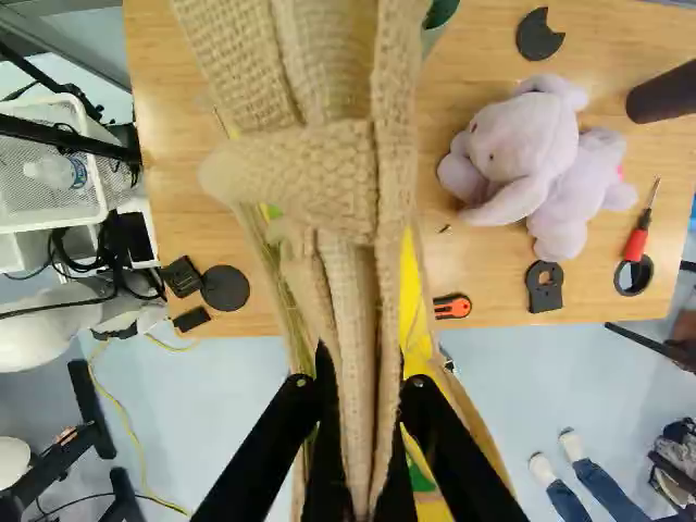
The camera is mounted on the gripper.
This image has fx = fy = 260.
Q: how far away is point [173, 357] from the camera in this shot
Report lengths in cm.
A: Roughly 126.7cm from the viewpoint.
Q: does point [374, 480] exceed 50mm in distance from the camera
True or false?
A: True.
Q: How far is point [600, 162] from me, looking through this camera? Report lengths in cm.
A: Depth: 35.2cm.
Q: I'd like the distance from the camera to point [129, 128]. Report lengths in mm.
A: I'd say 553mm.
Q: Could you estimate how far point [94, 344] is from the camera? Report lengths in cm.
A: Approximately 122.9cm.
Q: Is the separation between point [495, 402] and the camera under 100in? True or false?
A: True.
